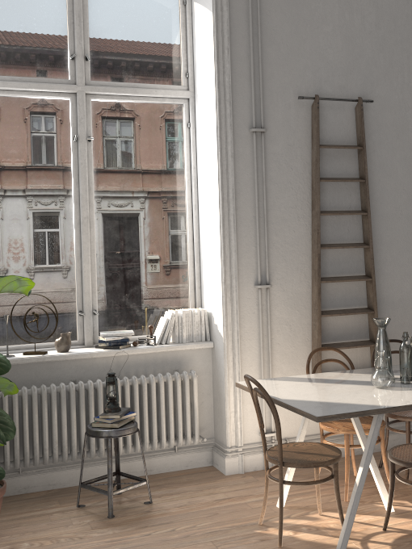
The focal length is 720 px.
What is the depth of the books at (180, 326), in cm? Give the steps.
Opposite edges: (182, 309), (180, 343)
True size ≈ 25.7 cm
Size in the image = √((182 - 180)² + (343 - 309)²) = 34 px
Distance = focal length × true size / size in the image = 720 × 25.7 / 34 = 544.2 cm
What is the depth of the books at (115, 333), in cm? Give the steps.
Opposite edges: (99, 333), (134, 333)
True size ≈ 25.5 cm
Size in the image = 134 - 99 = 35 px
Distance = focal length × true size / size in the image = 720 × 25.5 / 35 = 524.6 cm
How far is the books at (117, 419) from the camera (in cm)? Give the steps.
Opposite edges: (93, 421), (134, 418)
True size ≈ 27.1 cm
Size in the image = √((134 - 93)² + (421 - 418)²) = 41 px
Distance = focal length × true size / size in the image = 720 × 27.1 / 41 = 475.9 cm
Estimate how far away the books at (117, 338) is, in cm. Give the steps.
Opposite edges: (99, 338), (131, 337)
True size ≈ 24.0 cm
Size in the image = √((131 - 99)² + (338 - 337)²) = 32 px
Distance = focal length × true size / size in the image = 720 × 24.0 / 32 = 540.0 cm
